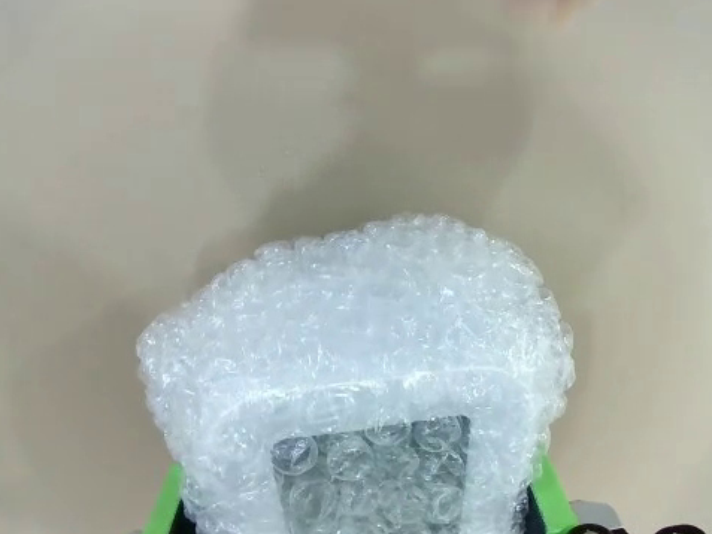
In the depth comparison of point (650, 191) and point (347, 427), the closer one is point (347, 427).
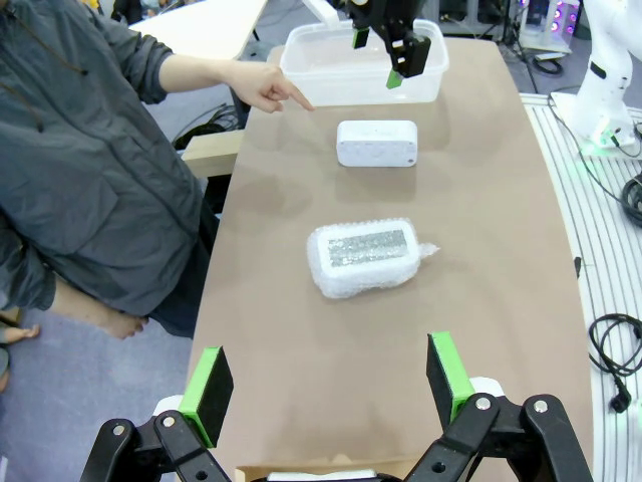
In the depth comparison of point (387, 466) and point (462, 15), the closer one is point (387, 466).
